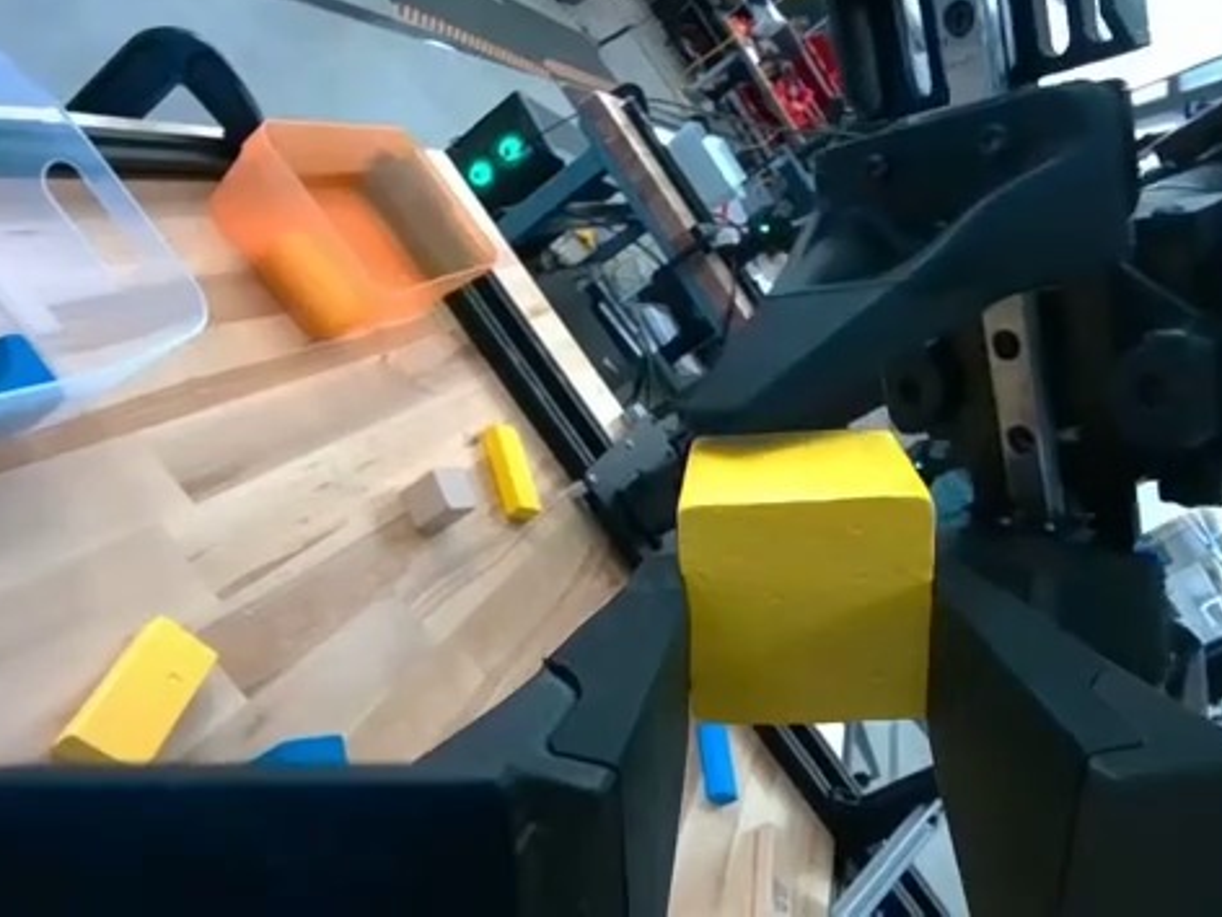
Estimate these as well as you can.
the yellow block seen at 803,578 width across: 2.9 centimeters
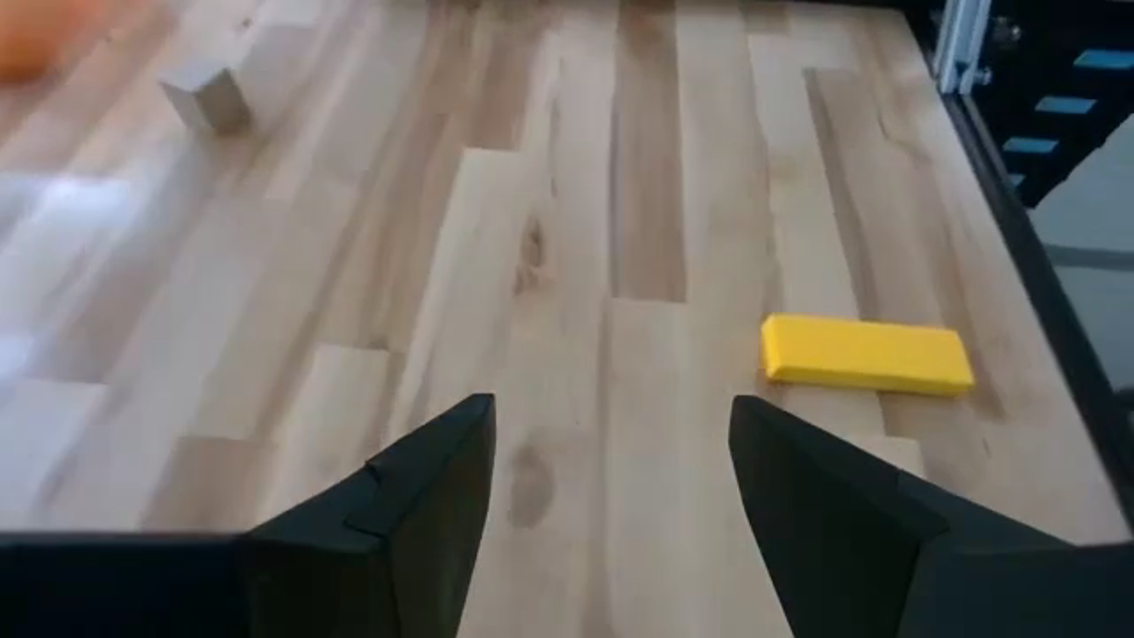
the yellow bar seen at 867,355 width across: 3.2 centimeters
